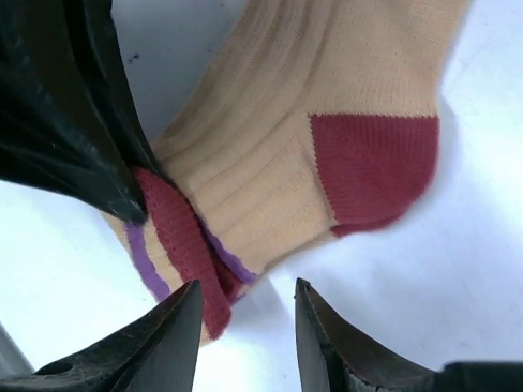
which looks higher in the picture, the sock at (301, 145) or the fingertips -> The sock at (301, 145)
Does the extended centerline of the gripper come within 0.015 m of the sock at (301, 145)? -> No
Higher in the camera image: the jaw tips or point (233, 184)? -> Point (233, 184)
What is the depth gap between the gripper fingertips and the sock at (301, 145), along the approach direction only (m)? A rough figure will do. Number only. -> 0.06
